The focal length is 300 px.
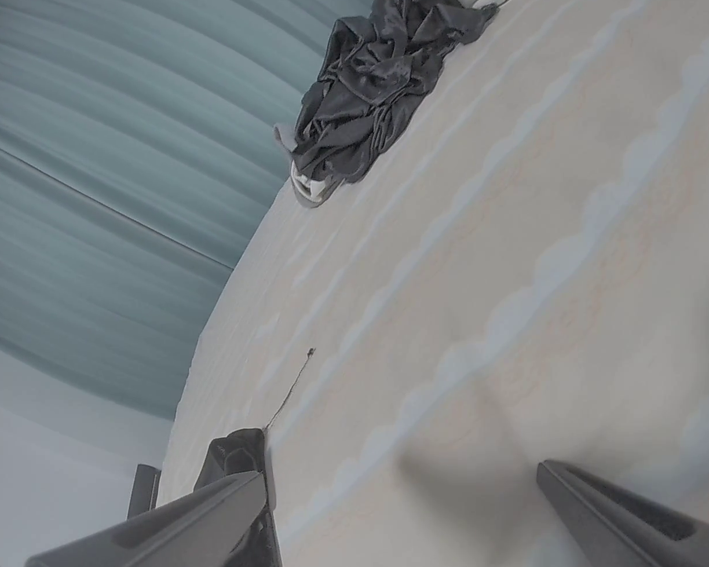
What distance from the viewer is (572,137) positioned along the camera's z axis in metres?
0.112

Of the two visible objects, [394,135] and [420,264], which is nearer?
[420,264]

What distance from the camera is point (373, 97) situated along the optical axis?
1.071ft

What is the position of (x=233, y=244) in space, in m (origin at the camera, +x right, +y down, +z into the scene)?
(-0.684, -0.231, 1.675)

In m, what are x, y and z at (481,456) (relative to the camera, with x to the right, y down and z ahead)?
(0.041, 0.056, 0.083)

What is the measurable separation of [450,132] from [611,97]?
12.4 centimetres

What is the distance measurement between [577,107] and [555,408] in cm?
14.5

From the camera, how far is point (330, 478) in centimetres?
14.0

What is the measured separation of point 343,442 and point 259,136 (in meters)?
1.580

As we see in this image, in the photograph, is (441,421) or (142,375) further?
(142,375)

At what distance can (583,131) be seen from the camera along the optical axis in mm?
108

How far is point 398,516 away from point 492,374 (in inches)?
2.66

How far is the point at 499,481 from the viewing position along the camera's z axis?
2.86 inches

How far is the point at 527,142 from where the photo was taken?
0.446 feet

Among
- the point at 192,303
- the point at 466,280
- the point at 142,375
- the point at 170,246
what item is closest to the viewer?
the point at 466,280

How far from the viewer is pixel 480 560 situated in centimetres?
6.2

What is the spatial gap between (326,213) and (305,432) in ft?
0.896

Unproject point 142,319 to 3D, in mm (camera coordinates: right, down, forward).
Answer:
(-1407, 199, 1779)

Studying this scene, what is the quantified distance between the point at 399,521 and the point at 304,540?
7.8 centimetres

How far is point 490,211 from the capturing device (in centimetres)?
13.7

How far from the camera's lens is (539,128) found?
13.3cm

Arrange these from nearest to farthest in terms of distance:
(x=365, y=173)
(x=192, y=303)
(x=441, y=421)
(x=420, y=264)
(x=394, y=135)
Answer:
(x=441, y=421) < (x=420, y=264) < (x=394, y=135) < (x=365, y=173) < (x=192, y=303)

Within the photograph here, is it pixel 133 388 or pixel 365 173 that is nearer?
pixel 365 173
